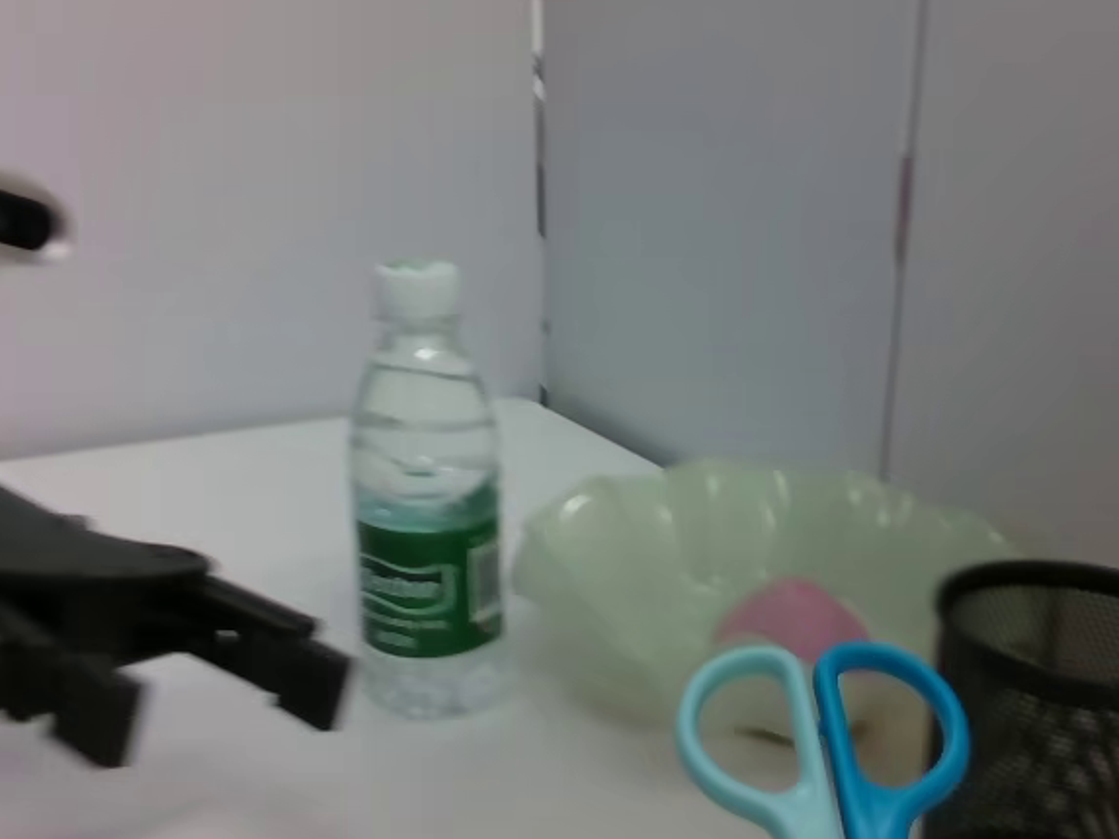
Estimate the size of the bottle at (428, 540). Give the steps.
Real size ≈ 18.1 cm
Opposite edges: (411, 261), (440, 717)
Size in pixels = √((440 − 411)² + (717 − 261)²) = 457 px
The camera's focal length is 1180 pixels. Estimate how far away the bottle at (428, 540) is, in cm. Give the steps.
Depth = focal length × real size ÷ size in pixels = 1180 × 18.1 ÷ 457 = 46.7 cm
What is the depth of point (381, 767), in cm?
44.2
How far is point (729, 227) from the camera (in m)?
0.700
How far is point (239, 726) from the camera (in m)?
0.469
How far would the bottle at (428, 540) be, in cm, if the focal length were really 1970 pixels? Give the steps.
Depth = focal length × real size ÷ size in pixels = 1970 × 18.1 ÷ 457 = 78.0 cm
